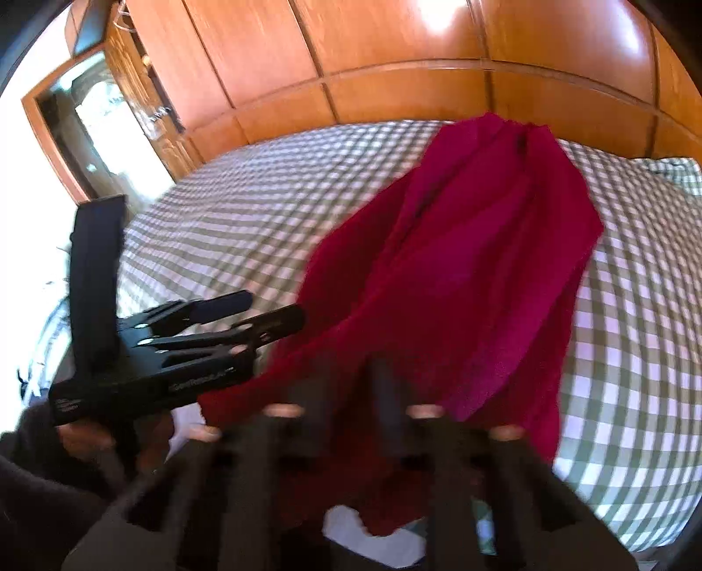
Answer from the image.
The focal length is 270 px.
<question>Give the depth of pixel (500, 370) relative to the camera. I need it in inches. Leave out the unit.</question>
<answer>5.6</answer>
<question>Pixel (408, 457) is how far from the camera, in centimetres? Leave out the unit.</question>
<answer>6.5</answer>
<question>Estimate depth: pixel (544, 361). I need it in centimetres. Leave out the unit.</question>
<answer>14.4</answer>
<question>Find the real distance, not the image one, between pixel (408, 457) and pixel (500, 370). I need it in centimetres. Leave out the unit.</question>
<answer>10.6</answer>
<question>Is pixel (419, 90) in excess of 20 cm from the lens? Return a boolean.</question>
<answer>True</answer>
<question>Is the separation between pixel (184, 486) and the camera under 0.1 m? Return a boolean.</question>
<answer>True</answer>
